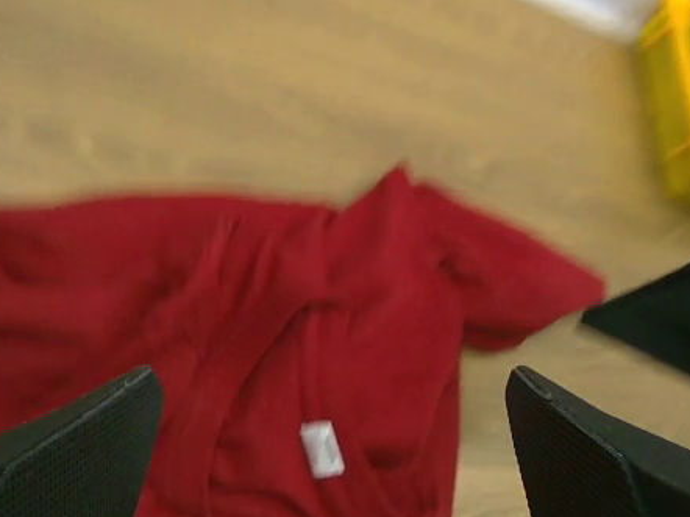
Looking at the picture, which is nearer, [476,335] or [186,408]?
[186,408]

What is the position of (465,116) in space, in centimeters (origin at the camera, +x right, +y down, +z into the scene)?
(10.3, -12.1, 53.0)

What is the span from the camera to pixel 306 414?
314 millimetres

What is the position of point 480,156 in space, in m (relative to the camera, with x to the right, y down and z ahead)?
(0.113, -0.084, 0.519)

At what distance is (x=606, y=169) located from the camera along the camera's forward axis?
0.592m

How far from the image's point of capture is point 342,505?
309mm

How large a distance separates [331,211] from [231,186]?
0.219ft

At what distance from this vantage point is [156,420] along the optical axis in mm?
146

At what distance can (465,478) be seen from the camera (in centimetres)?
39.5

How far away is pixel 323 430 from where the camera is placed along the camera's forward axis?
31.0cm

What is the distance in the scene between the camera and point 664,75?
0.652 m

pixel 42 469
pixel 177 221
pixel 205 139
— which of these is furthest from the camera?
pixel 205 139

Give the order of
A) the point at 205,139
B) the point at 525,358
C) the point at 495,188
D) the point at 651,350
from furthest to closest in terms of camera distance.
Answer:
the point at 495,188, the point at 525,358, the point at 205,139, the point at 651,350

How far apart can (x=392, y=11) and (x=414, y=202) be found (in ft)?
0.681

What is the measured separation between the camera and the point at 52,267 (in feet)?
1.086

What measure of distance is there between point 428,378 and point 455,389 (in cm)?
7.4

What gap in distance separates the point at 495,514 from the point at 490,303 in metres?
0.142

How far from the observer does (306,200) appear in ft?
1.386

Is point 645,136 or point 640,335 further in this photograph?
point 645,136

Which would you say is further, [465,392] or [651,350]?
[465,392]

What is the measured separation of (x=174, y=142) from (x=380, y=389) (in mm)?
204

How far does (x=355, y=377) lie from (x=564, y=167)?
0.338 m

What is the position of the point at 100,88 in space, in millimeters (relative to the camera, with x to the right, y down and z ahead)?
(-152, -105, 390)
